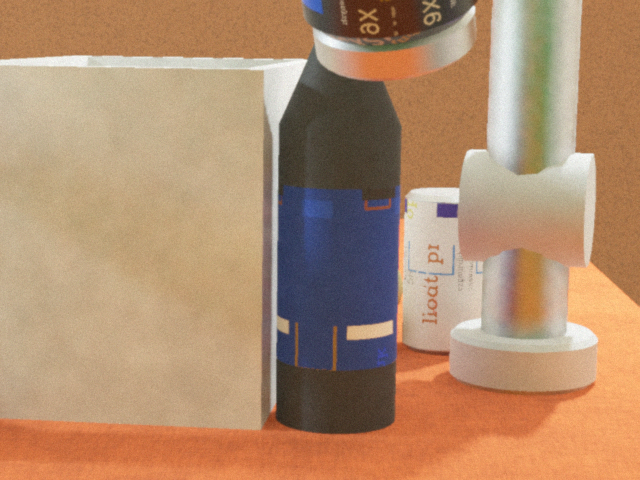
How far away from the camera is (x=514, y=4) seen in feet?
3.114

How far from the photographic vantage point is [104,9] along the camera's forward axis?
3378 millimetres

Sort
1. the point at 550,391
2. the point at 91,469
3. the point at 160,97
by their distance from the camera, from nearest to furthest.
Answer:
the point at 91,469, the point at 160,97, the point at 550,391

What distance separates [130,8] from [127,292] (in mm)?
2602

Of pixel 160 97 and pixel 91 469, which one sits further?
pixel 160 97

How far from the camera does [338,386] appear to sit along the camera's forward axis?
85.4 centimetres

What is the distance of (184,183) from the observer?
2.784 feet

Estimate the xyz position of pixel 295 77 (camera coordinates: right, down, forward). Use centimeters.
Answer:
(-1.7, -11.3, 97.9)

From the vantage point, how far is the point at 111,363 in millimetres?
870

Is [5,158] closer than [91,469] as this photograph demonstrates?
No

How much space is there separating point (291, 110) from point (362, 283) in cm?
11.3

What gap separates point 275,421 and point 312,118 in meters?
0.194

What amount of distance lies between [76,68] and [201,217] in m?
0.116

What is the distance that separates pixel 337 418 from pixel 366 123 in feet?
0.590

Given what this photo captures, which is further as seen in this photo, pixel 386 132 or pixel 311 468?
pixel 386 132

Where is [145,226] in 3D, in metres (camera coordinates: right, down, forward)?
(-0.106, -0.008, 0.855)

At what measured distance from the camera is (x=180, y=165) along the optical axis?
0.847 metres

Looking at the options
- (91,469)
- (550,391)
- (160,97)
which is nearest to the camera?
(91,469)

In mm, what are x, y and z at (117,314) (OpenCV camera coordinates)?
(-124, 46, 865)

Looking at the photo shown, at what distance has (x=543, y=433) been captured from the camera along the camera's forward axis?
34.14 inches

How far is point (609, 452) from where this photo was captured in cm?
83.0

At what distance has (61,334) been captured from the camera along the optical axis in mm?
871

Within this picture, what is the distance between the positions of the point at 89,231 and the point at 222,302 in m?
0.092
